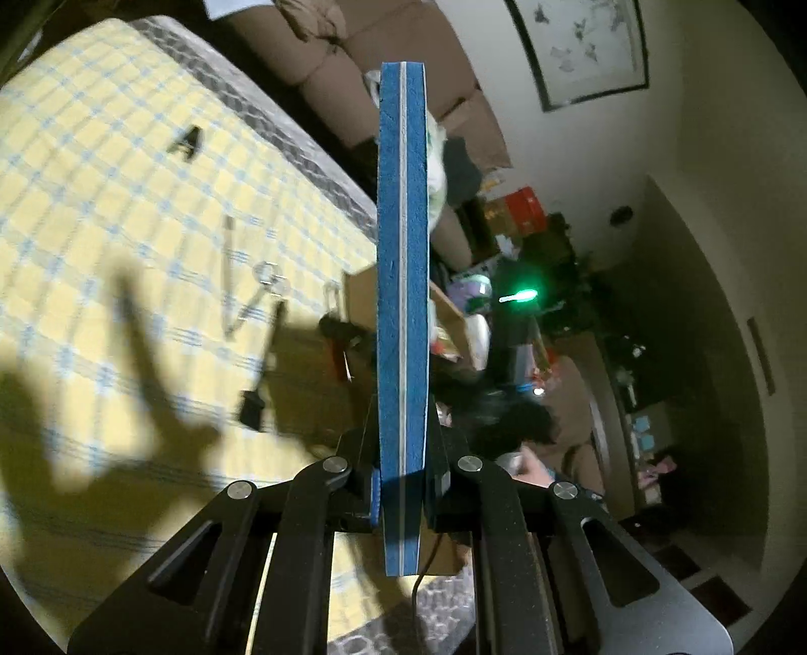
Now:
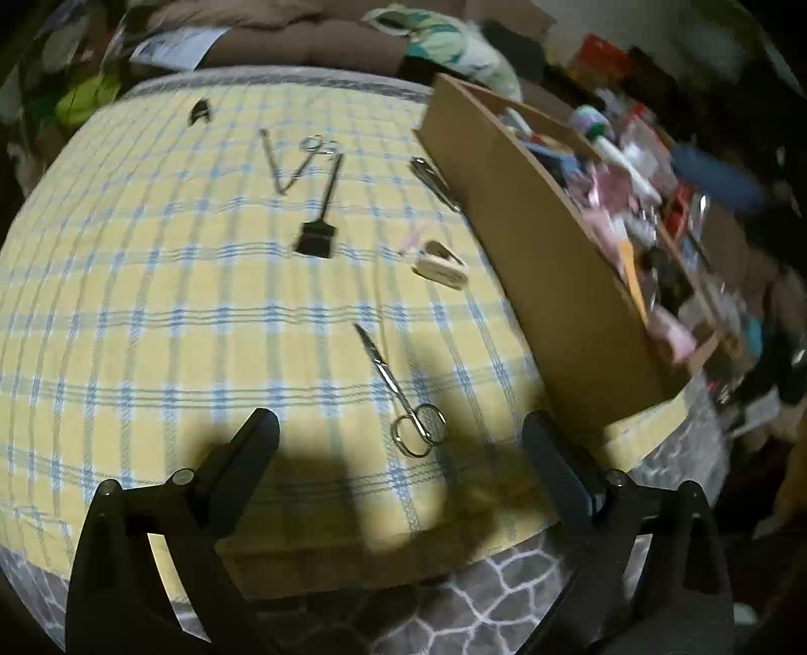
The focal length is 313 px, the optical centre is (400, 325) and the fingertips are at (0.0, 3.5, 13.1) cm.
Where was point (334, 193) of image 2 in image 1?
[269, 354]
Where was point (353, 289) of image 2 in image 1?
[274, 470]
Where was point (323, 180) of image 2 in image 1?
[265, 333]
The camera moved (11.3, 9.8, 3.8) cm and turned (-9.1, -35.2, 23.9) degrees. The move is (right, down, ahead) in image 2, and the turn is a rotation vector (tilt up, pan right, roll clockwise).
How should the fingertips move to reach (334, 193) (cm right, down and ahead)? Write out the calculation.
Same point in image 1: (269, 354)
Lens distortion: small
Corrected for the turn = (269, 354) rotated by (9.1, 35.2, -23.9) degrees = (476, 312)
Disparity in x = 476 - 334 = 142 px
Pixels from centre = 476 - 400 = 76 px
Depth = (focal length × move right - pixels from centre × move ahead) / disparity = (313 × 11.3 - 76 × 3.8) / 142 = (3536.9 - 288.8) / 142 = 3248.1 / 142 = 22.9 cm
Right of the camera ≈ -5.3 cm
Down from the camera ≈ -10.5 cm
From the fingertips = (right, down, depth) - fingertips = (-5.3, -10.5, 22.9) - (0.0, 3.5, 13.1) = (-5.3, -14.0, 9.8) cm
Would closing now pinch that exact spot? no
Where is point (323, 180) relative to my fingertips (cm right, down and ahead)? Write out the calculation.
Same point in image 1: (265, 333)
Lens distortion: large, but it mostly cancels out here
Corrected for the turn = (265, 333) rotated by (9.1, 35.2, -23.9) degrees = (464, 296)
Disparity in x = 464 - 323 = 141 px
Pixels from centre = 464 - 400 = 64 px
Depth = (focal length × move right - pixels from centre × move ahead) / disparity = (313 × 11.3 - 64 × 3.8) / 141 = (3536.9 - 243.2) / 141 = 3293.7 / 141 = 23.4 cm
Right of the camera ≈ -6.4 cm
Down from the camera ≈ -12.1 cm
From the fingertips = (right, down, depth) - fingertips = (-6.4, -12.1, 23.4) - (0.0, 3.5, 13.1) = (-6.4, -15.6, 10.3) cm
Would closing now pinch that exact spot? no
